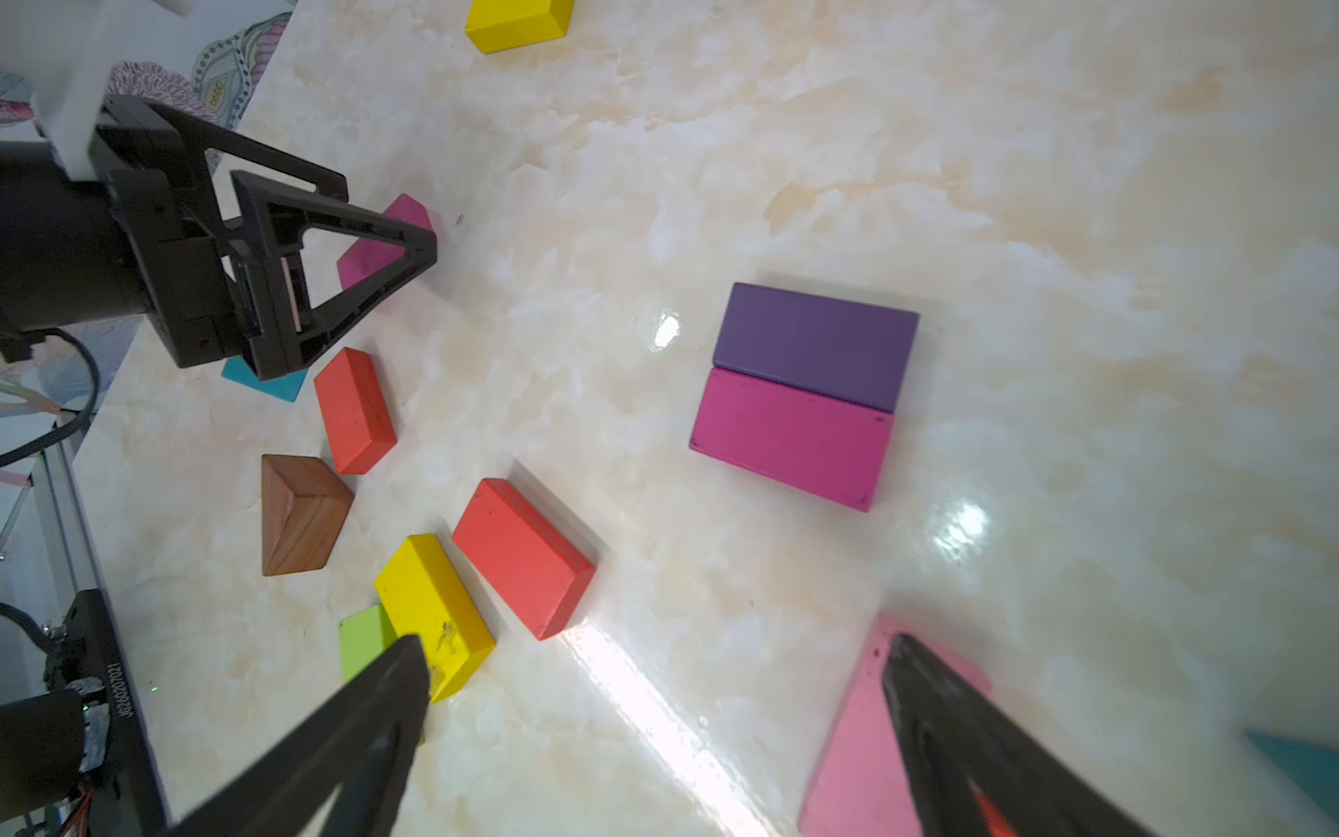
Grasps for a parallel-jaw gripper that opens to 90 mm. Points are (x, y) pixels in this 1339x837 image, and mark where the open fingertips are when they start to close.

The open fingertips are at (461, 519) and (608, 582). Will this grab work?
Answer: Yes

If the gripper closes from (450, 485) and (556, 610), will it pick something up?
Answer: No

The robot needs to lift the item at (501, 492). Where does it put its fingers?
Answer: [[498, 606], [560, 497]]

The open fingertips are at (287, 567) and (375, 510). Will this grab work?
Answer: No

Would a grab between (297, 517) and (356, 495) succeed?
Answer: Yes

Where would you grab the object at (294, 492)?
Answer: [[312, 439], [316, 589]]

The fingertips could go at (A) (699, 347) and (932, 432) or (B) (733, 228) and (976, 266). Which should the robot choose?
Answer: A

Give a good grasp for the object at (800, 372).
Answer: [[693, 367], [934, 428]]

